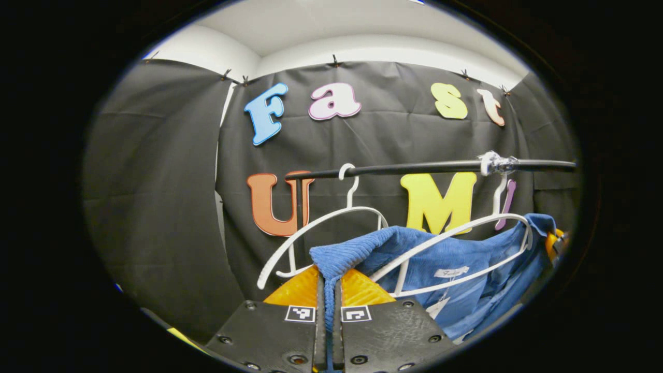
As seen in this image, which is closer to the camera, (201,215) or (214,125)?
(201,215)

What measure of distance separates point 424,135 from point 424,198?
0.922 ft

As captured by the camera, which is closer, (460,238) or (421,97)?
(460,238)

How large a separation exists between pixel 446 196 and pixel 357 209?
43.8cm

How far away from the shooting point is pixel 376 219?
569 millimetres

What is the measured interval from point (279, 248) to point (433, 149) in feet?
2.10

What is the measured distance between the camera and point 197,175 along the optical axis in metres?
0.53

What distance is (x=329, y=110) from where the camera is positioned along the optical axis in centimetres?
60.4

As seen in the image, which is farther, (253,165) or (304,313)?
(253,165)

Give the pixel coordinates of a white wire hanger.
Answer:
(466,228)

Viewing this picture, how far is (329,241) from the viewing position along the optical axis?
58.7cm

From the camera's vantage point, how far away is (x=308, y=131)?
619mm

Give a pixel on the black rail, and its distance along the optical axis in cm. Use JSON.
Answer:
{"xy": [414, 168], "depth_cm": 21.0}

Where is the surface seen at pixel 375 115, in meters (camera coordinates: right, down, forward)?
(0.179, -0.338, 0.580)

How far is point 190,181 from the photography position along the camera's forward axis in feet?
1.62

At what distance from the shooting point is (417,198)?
0.54 metres

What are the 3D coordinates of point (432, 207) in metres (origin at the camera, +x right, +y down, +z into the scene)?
(0.379, 0.073, 0.525)

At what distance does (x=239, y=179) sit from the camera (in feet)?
2.13

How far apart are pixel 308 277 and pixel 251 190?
625 millimetres

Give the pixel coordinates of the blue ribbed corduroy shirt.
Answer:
[456,259]
